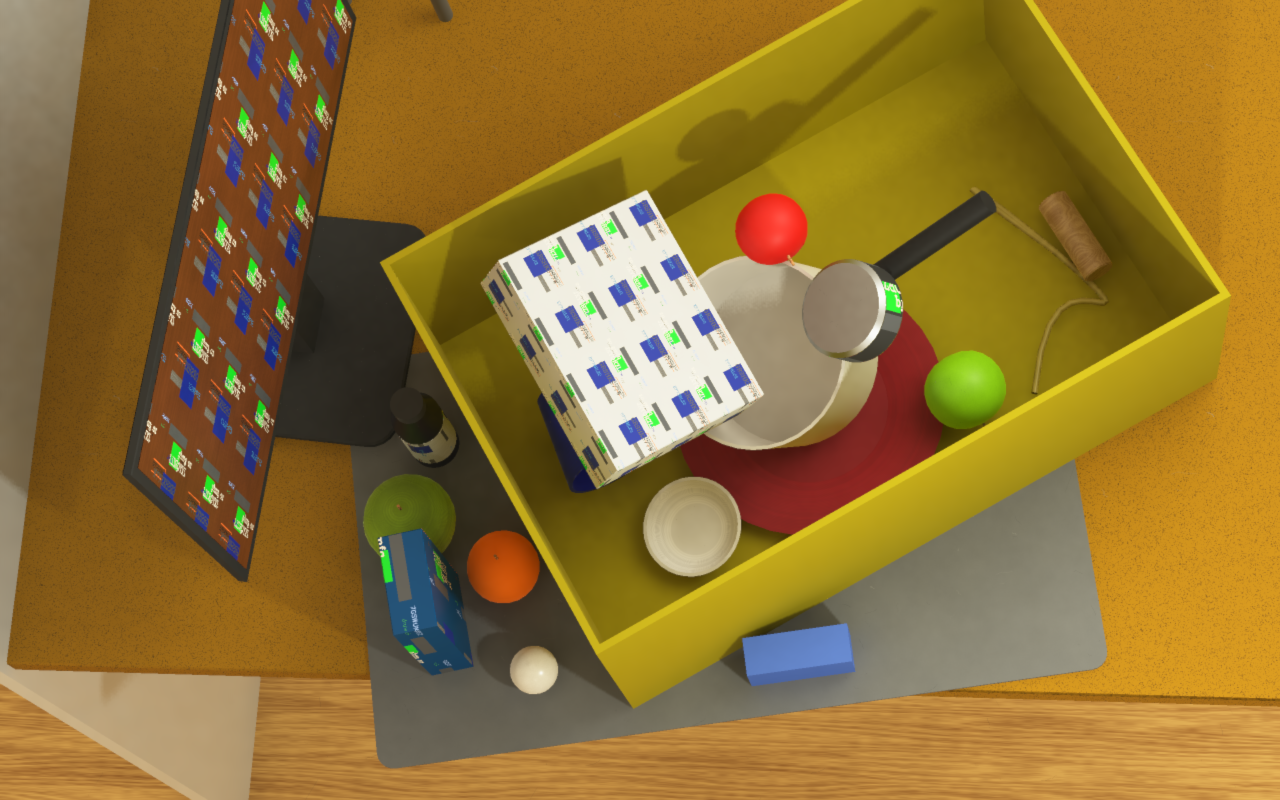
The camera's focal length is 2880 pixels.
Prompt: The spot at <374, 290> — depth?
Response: Somewhere near 2.71 meters.

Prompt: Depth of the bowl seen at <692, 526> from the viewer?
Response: Somewhere near 2.59 meters.

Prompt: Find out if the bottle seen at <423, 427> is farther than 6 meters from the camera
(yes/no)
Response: no

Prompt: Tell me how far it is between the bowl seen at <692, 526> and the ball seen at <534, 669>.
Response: Somewhere around 0.19 meters.

